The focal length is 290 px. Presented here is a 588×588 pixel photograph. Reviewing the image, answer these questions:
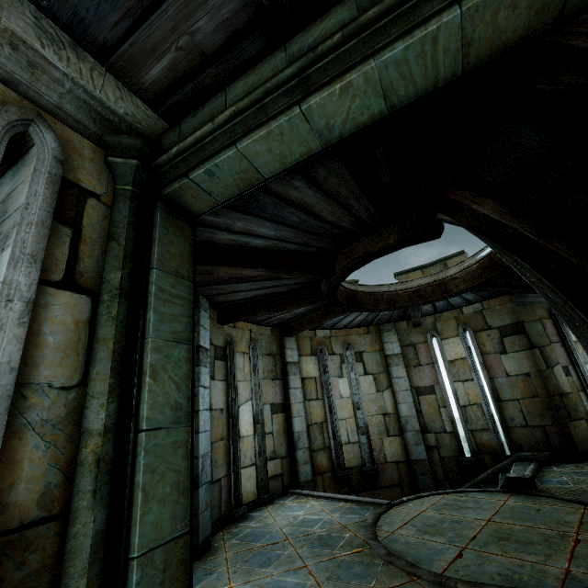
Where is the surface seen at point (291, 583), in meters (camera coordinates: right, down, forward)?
(-0.03, 3.34, 3.38)

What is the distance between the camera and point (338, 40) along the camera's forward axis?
1.68 metres

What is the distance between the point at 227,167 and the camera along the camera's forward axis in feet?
7.39

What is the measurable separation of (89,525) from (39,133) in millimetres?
2260

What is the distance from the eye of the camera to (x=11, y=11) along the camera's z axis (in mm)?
1736

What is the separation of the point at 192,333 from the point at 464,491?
629cm

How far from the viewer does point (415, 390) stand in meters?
8.91

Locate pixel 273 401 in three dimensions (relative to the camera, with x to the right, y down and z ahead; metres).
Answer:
(-0.54, 2.83, 7.71)

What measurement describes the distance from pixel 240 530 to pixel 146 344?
16.3 feet

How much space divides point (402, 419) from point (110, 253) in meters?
8.94

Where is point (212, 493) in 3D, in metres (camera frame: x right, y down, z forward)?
(-1.45, 3.56, 5.24)

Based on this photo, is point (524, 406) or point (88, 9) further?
point (524, 406)

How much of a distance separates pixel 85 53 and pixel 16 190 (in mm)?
1149

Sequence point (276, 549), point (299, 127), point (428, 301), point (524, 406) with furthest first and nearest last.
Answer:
point (524, 406), point (428, 301), point (276, 549), point (299, 127)

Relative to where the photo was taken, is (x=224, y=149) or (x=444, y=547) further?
(x=444, y=547)

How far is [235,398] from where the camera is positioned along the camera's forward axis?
6.66 m

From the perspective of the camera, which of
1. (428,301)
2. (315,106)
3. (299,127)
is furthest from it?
(428,301)

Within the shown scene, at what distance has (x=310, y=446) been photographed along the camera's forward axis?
7.93 meters

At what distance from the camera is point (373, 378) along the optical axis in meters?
9.23

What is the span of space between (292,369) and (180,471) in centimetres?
655

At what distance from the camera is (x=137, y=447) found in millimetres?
1767

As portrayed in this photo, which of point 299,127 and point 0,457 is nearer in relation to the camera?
point 0,457

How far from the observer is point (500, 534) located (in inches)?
154
